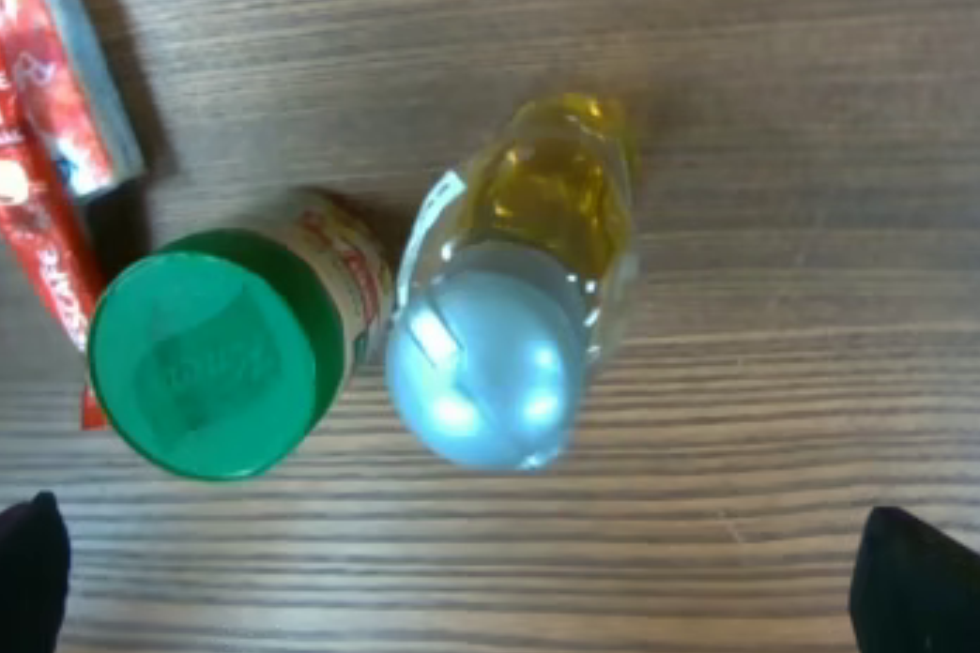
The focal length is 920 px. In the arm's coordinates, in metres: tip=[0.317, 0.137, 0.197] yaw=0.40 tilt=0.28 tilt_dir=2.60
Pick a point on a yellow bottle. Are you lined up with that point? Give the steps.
Yellow bottle: pixel (519, 260)
Spot straight below the gripper: (505, 392)
Gap right in the image ~ 0.001 m
Gap up in the image ~ 0.017 m
Image right, in the arm's axes = (cos(yaw), sin(yaw)) = (cos(0.40), sin(0.40)) = (0.921, 0.389)
Image up, in the arm's axes = (-sin(yaw), cos(yaw)) = (-0.389, 0.921)
Move = gap right * image right + gap up * image up = 0.001 * (0.921, 0.389) + 0.017 * (-0.389, 0.921) = (-0.006, 0.016) m
Goal = tip + move = (0.317, 0.137) + (-0.006, 0.016) = (0.311, 0.153) m
Distance to move = sqrt((-0.006)**2 + 0.016**2) = 0.017 m
Lined up (within 0.02 m)? 0.017 < 0.02, so yes
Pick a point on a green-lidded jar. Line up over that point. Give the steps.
Green-lidded jar: pixel (237, 325)
Spot straight below the gripper: (505, 392)
Gap right in the image ~ -0.079 m
Gap up in the image ~ -0.023 m, after correcting for the viewing angle (in raw pixels, the point is above the landing spot)
Image right, in the arm's axes = (cos(yaw), sin(yaw)) = (cos(0.40), sin(0.40)) = (0.921, 0.389)
Image up, in the arm's axes = (-sin(yaw), cos(yaw)) = (-0.389, 0.921)
Move = gap right * image right + gap up * image up = -0.079 * (0.921, 0.389) + (-0.023) * (-0.389, 0.921) = (-0.064, -0.052) m
Goal = tip + move = (0.317, 0.137) + (-0.064, -0.052) = (0.253, 0.085) m
Distance to move = sqrt((-0.064)**2 + (-0.052)**2) = 0.082 m
Lined up before moving (within 0.02 m)? 0.082 >= 0.02, so no
